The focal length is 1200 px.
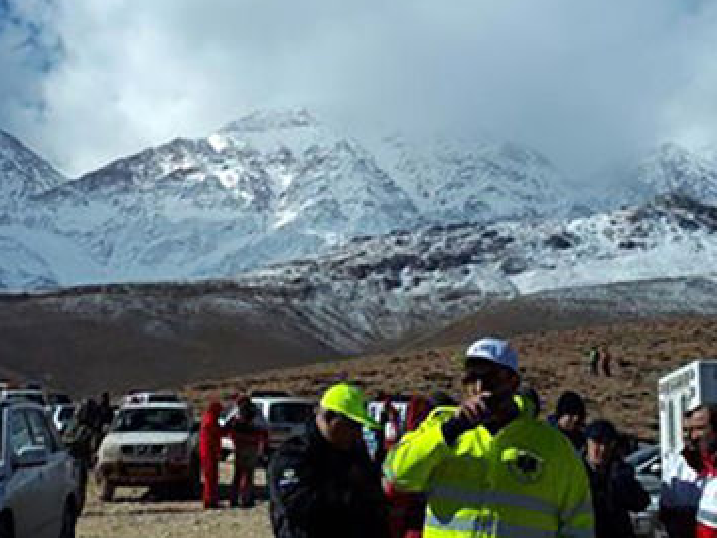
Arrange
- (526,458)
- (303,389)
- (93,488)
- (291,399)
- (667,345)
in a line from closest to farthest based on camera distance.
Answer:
1. (526,458)
2. (93,488)
3. (291,399)
4. (303,389)
5. (667,345)

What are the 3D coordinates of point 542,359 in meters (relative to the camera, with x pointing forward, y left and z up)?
(58.48, -8.89, -4.40)

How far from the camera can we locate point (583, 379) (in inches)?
1947

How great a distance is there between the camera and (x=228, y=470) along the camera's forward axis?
86.7ft

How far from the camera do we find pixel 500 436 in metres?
4.47

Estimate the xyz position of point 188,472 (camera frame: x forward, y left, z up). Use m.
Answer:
(19.48, 2.78, -3.32)

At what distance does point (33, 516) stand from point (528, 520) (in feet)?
22.9

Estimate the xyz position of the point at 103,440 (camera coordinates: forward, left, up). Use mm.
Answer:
(20322, 4352, -2924)

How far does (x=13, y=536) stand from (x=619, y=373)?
44.0 metres

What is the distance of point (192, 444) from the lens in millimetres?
19707

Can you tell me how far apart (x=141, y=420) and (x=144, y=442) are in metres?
1.20

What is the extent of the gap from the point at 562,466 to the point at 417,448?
0.54 meters

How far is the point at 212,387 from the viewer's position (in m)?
55.6

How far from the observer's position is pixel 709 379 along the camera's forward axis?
1386 cm

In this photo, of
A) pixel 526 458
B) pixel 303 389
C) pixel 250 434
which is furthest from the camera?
pixel 303 389

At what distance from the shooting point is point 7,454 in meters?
10.2

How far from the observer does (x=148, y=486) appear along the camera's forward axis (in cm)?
2050

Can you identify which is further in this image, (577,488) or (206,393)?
(206,393)

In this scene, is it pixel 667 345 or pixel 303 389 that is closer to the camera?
pixel 303 389

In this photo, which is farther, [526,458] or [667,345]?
[667,345]

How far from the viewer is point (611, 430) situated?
717 centimetres

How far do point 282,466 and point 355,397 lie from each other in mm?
409

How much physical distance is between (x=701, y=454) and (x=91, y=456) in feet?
54.5
